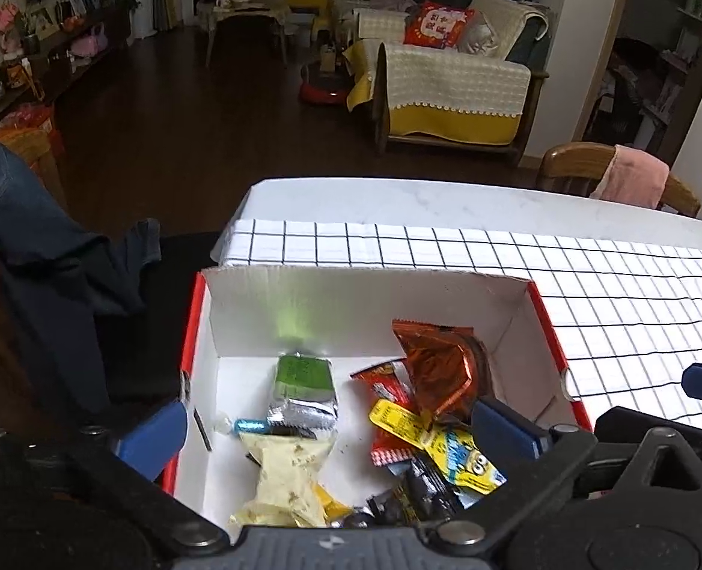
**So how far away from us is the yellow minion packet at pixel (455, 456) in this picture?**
310 millimeters.

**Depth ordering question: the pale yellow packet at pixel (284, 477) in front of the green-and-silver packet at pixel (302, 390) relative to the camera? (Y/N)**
Y.

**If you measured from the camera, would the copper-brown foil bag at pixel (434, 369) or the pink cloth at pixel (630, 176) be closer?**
The copper-brown foil bag.

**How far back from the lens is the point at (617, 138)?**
3037 millimeters.

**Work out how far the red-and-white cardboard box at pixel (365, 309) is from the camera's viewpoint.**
384 millimeters.

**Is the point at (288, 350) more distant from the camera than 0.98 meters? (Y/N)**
N.

